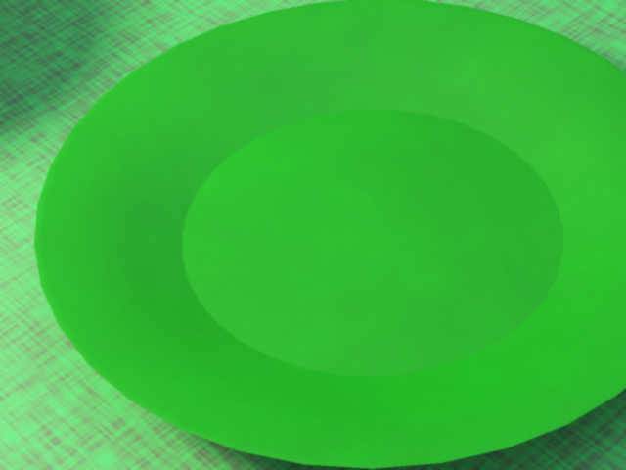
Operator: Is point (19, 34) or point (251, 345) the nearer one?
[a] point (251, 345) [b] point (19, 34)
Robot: [a]
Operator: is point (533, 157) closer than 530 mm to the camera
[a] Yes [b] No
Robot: [b]
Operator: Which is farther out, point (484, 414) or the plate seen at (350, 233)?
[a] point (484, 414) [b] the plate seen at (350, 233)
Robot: [b]
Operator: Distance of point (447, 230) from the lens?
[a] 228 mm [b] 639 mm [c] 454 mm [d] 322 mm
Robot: [b]
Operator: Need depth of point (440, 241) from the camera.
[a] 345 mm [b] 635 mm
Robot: [b]
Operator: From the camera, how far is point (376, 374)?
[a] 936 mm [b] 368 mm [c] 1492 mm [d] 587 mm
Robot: [d]
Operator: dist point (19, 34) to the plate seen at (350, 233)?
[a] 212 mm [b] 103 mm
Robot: [a]
